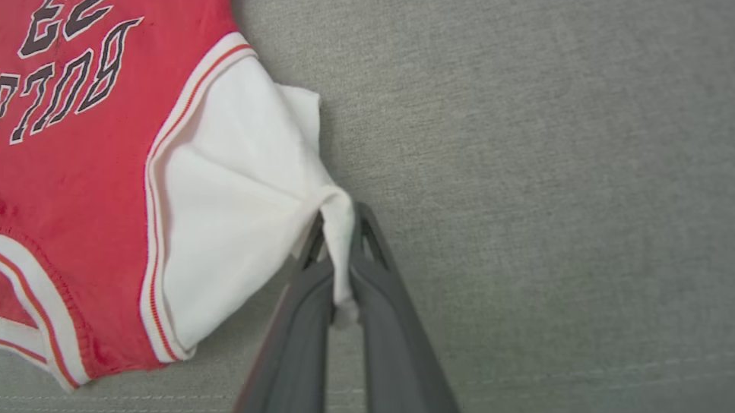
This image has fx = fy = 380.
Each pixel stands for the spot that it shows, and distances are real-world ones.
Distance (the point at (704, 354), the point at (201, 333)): 17.7 cm
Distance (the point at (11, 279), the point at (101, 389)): 7.6 cm
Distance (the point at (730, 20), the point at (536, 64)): 7.7 cm
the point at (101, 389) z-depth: 16.7 cm
